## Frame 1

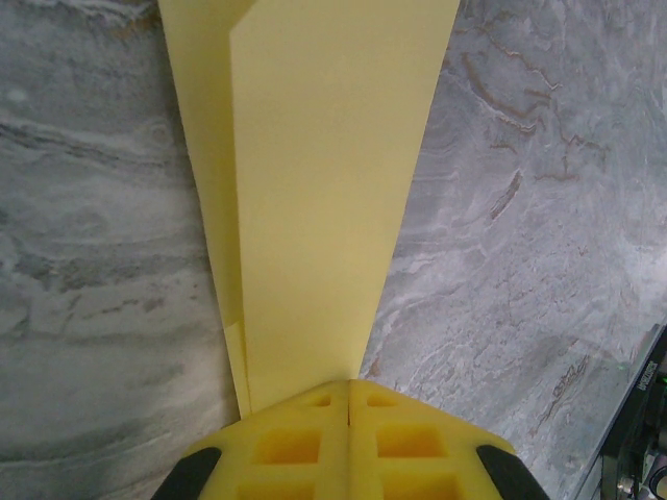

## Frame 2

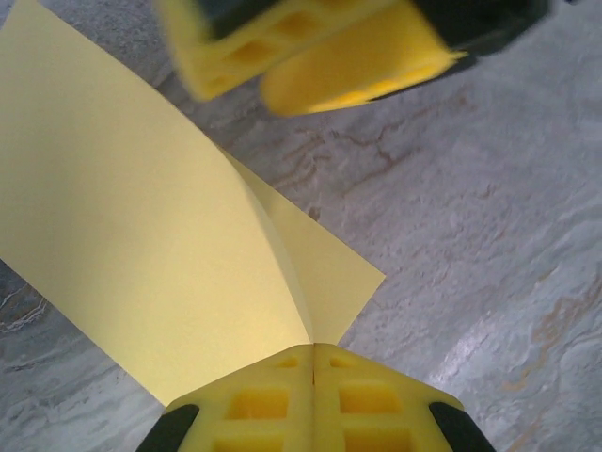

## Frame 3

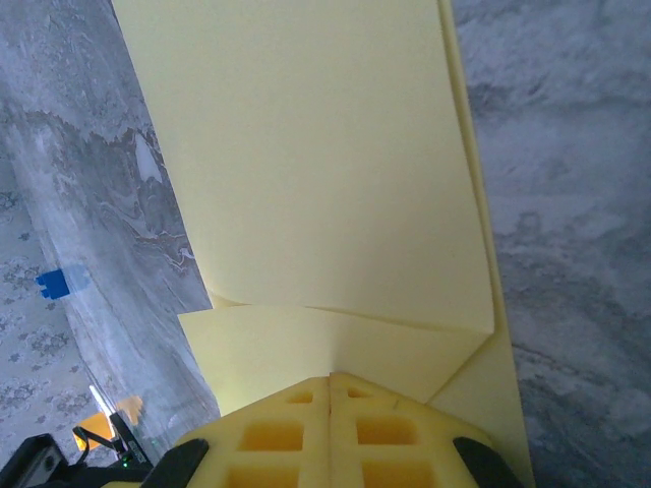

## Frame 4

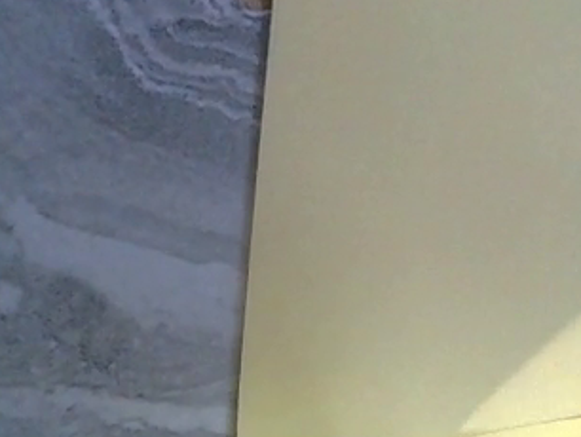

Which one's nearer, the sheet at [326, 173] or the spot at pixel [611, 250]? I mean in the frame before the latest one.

The spot at pixel [611, 250] is closer.

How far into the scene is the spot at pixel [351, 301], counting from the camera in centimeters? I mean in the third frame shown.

Roughly 8.1 cm.

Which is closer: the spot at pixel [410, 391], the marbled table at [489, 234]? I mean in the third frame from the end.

The spot at pixel [410, 391] is in front.

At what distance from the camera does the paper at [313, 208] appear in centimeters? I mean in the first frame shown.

The depth is 7.0 cm.

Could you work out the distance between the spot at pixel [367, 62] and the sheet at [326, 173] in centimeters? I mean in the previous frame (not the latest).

It comes to 2.1 cm.

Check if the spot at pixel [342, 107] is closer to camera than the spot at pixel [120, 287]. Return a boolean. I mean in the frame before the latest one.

True

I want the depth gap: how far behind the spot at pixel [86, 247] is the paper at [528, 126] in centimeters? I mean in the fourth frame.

Depth difference is 2.7 cm.

